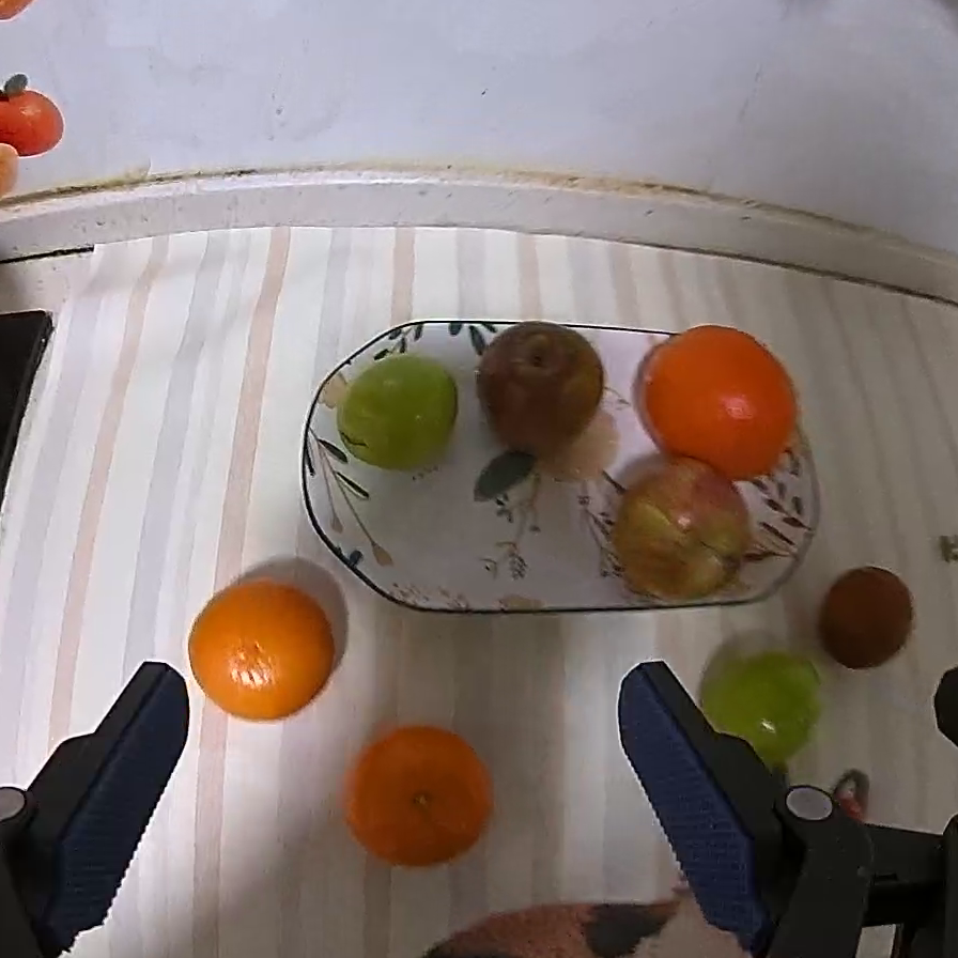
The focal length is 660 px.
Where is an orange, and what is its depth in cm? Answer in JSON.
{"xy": [262, 650], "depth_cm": 26.0}
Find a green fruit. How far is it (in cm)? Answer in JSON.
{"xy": [398, 408], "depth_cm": 29.8}
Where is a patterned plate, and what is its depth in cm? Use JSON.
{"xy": [488, 529], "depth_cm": 32.4}
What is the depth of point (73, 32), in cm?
26.1
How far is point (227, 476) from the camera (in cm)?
34.3
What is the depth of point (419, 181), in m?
0.374
